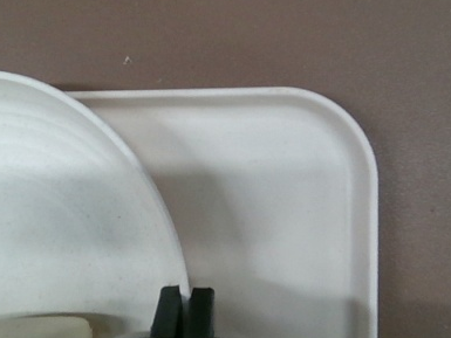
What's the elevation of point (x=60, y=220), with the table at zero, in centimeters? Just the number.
2.2
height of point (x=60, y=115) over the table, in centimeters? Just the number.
3.1
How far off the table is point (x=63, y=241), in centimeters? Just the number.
2.2
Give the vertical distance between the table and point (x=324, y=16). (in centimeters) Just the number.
0.0
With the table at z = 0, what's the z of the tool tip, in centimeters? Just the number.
1.8
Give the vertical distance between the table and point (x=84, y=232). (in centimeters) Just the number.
2.2
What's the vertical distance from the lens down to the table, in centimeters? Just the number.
18.1
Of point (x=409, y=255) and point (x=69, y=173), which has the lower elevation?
point (x=409, y=255)
